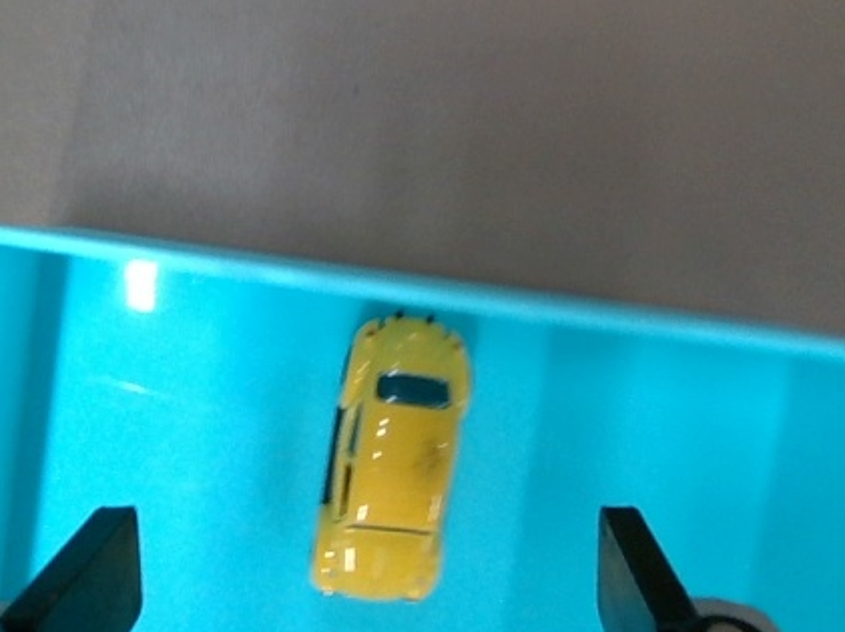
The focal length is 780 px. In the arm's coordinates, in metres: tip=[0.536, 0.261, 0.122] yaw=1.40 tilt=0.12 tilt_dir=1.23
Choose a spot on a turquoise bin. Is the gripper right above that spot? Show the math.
Turquoise bin: at (37, 378)
Where the gripper would land: (355, 382)
Gap right in the image ≈ -0.112 m
Gap up in the image ≈ -0.001 m
Image right, in the arm's axes = (cos(yaw), sin(yaw)) = (cos(1.40), sin(1.40)) = (0.170, 0.985)
Image up, in the arm's axes = (-sin(yaw), cos(yaw)) = (-0.985, 0.170)
Move = gap right · image right + gap up · image up = -0.112 · (0.170, 0.985) + (-0.001) · (-0.985, 0.170) = (-0.018, -0.110) m
Goal = tip + move = (0.536, 0.261) + (-0.018, -0.110) = (0.518, 0.151) m
Length of the move = √((-0.018)² + (-0.110)²) = 0.111 m
Lined up (within 0.02 m)? 0.111 ≥ 0.02, so no
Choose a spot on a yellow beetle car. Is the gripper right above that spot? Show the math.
Yellow beetle car: at (406, 380)
Where the gripper would land: (355, 382)
Gap right in the image ≈ 0.017 m
Gap up in the image ≈ 0.002 m
Image right, in the arm's axes = (cos(yaw), sin(yaw)) = (cos(1.40), sin(1.40)) = (0.170, 0.985)
Image up, in the arm's axes = (-sin(yaw), cos(yaw)) = (-0.985, 0.170)
Move = gap right · image right + gap up · image up = 0.017 · (0.170, 0.985) + 0.002 · (-0.985, 0.170) = (0.001, 0.017) m
Goal = tip + move = (0.536, 0.261) + (0.001, 0.017) = (0.537, 0.278) m
Length of the move = √(0.001² + 0.017²) = 0.017 m
Lined up (within 0.02 m)? 0.017 < 0.02, so yes
